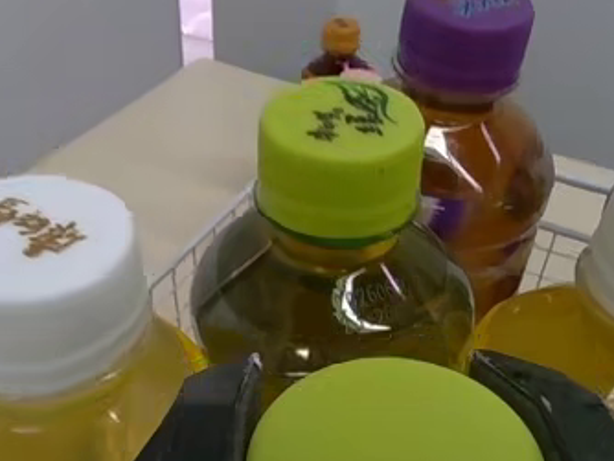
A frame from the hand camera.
Input: How do the spot at column 418, row 371 and the spot at column 50, row 215 compare, which is closer to the camera?
Output: spot at column 418, row 371
Input: Can you tell me whether the spot at column 70, row 375 or the spot at column 272, row 239 is closer to the camera?
Output: spot at column 70, row 375
Input: Distance from the spot at column 296, row 245 to the spot at column 322, row 386, in centimeters? Digits only.
Output: 5.6
Input: Estimate how far from the lens the spot at column 241, row 259 is. Use centimeters. Digits only.
Output: 14.6
Input: What's the camera's distance to the spot at column 296, row 245, in centimeters? Digits only.
Output: 13.4
